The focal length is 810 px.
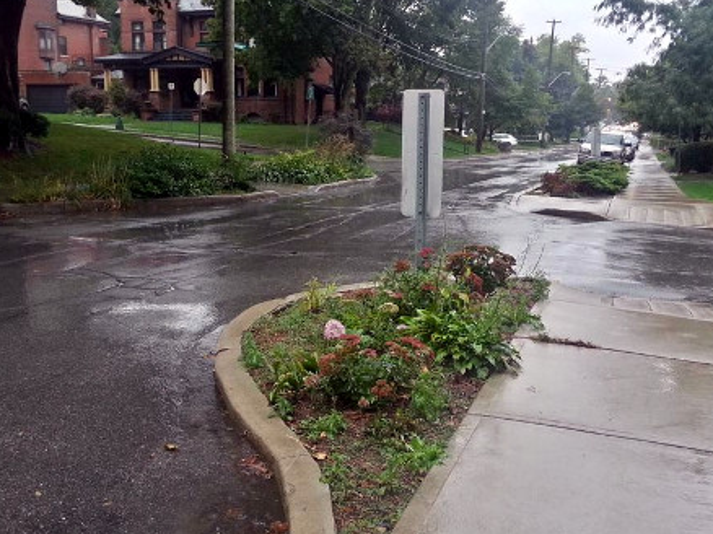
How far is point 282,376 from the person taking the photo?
504cm

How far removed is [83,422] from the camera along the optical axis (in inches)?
191

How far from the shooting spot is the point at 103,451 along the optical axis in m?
4.44

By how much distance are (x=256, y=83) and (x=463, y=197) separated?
30.9 metres

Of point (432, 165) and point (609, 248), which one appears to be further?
point (609, 248)

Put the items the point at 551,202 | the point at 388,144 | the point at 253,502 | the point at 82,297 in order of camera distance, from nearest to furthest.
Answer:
the point at 253,502 → the point at 82,297 → the point at 551,202 → the point at 388,144

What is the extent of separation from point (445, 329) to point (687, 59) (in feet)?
82.9

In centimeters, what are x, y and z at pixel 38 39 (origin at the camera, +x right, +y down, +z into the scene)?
(-2519, -1798, 6376)

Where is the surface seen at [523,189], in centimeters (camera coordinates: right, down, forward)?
(522, -242, 2556)

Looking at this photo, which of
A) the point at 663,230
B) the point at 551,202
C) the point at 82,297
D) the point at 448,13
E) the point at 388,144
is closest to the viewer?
the point at 82,297

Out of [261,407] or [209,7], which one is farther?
[209,7]

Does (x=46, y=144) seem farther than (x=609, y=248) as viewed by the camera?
Yes

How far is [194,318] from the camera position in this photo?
24.6 feet

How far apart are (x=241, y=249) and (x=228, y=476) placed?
25.3 feet

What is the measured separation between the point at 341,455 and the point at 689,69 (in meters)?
27.4

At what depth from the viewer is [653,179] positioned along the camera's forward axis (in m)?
31.7

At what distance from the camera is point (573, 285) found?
9667 mm

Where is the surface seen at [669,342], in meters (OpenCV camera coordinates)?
(2.61, 0.63, 6.84)

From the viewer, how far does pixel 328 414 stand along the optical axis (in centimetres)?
483

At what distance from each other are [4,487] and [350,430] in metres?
1.82

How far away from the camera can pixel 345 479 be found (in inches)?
157

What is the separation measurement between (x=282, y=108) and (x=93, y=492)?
53651 mm

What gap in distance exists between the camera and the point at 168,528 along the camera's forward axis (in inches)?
145
